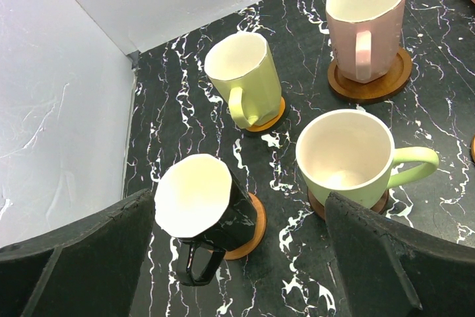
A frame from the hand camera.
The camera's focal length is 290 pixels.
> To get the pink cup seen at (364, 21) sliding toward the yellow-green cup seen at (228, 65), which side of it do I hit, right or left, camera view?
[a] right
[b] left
a
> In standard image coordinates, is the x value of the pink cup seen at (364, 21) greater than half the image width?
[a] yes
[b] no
a
